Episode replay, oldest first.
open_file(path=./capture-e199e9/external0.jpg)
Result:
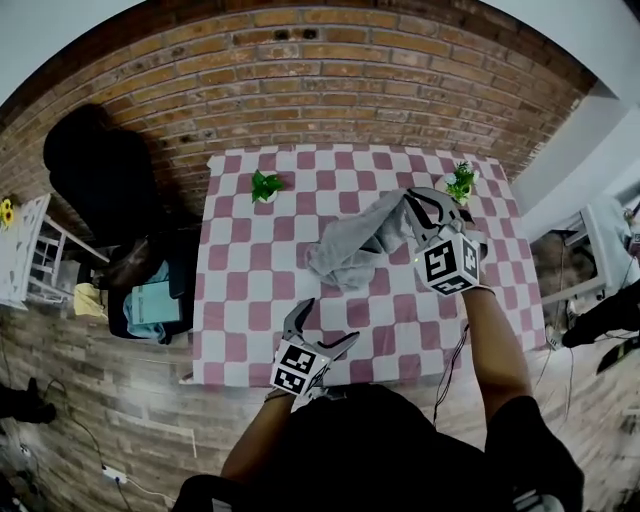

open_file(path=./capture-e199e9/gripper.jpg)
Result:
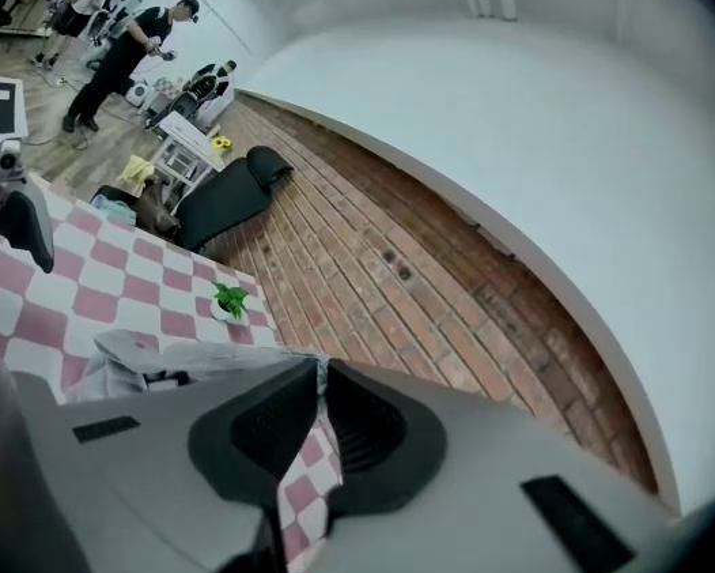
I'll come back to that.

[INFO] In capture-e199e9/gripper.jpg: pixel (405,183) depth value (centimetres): 64.2
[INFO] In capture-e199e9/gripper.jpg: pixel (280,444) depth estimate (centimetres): 7.6
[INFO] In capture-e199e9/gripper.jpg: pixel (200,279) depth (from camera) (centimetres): 48.7
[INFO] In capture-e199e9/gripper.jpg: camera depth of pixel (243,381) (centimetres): 7.5
